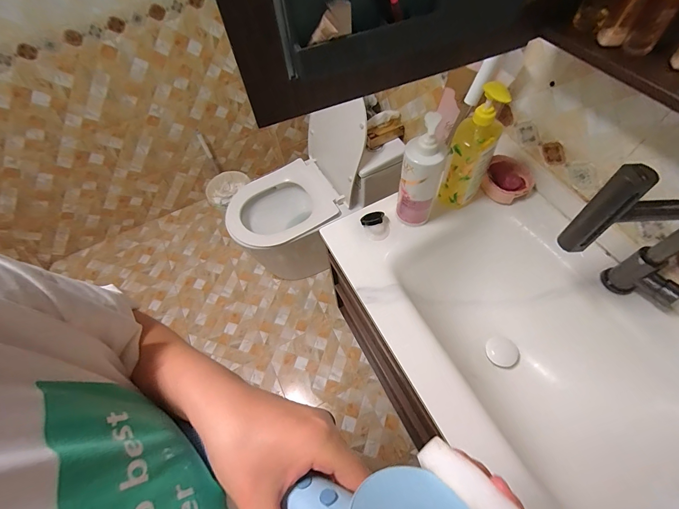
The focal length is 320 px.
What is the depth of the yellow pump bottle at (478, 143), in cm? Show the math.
Opposite edges: (499, 82), (447, 206)
Physical size ≈ 26.0 cm
Size in the image = √((499 - 447)² + (206 - 82)²) = 134 px
Distance from the camera = focal length × physical size / size in the image = 320 × 26.0 / 134 = 62.1 cm
